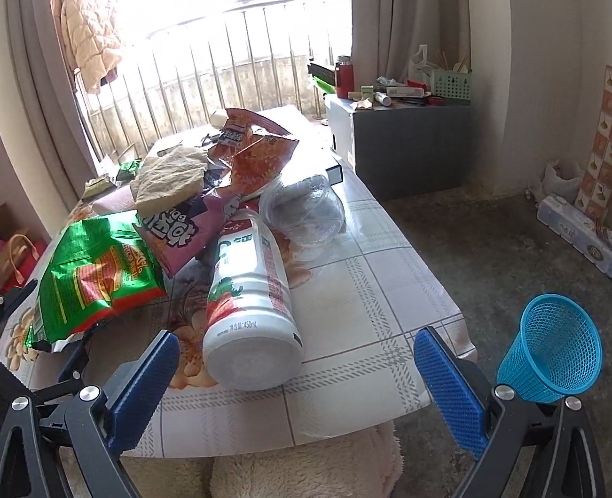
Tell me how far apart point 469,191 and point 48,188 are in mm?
1994

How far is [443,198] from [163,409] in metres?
1.273

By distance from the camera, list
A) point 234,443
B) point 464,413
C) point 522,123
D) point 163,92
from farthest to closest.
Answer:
point 163,92 > point 522,123 > point 234,443 > point 464,413

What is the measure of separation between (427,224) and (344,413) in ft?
3.303

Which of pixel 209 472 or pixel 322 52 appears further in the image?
pixel 322 52

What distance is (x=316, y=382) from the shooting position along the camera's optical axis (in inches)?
7.53

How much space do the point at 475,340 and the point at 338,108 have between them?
946 millimetres

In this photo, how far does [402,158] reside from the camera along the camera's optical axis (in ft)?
3.490

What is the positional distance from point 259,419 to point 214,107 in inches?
92.24

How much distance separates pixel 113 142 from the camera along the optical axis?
198.7cm

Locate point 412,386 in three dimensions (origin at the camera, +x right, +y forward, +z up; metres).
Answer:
(0.077, 0.179, -0.097)

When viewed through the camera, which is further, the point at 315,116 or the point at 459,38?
the point at 315,116

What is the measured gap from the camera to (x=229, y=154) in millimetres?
308

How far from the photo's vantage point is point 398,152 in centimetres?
104.5

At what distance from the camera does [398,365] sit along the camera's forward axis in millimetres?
193

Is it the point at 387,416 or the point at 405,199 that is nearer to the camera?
the point at 387,416

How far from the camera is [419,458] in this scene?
0.474 metres

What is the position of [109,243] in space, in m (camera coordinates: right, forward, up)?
(-0.211, 0.260, 0.007)

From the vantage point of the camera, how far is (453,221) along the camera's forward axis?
1.044 metres

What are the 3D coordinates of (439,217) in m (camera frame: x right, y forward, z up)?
(0.538, 1.078, 0.129)

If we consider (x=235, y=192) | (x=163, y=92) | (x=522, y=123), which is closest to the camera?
(x=235, y=192)

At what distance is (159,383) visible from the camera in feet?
0.277

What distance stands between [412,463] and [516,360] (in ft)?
1.028
